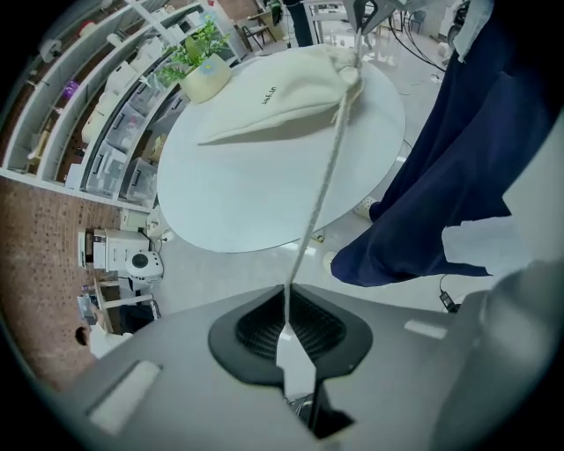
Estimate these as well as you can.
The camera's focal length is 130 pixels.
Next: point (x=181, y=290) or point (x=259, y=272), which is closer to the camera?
point (x=259, y=272)
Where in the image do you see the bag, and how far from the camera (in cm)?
(x=283, y=102), 14.4 centimetres
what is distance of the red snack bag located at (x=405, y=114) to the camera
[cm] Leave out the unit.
not visible
